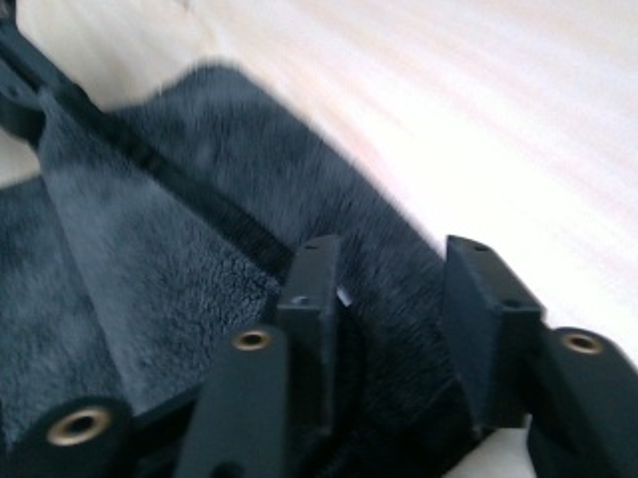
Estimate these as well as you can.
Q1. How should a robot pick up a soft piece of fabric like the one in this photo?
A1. Pinch a fold or edge of the fabric between the fingers and lift it slowly so it doesn't slip.

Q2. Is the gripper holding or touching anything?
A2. The gripper's fingers are open around part of the dark fabric, but it isn't clear whether they are touching it.

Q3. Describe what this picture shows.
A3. A close-up view past black gripper fingers shows a dark grey, fuzzy cloth with a dark edge lying folded on a pale, wood-like surface.

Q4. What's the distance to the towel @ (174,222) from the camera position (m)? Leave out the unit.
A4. 0.169

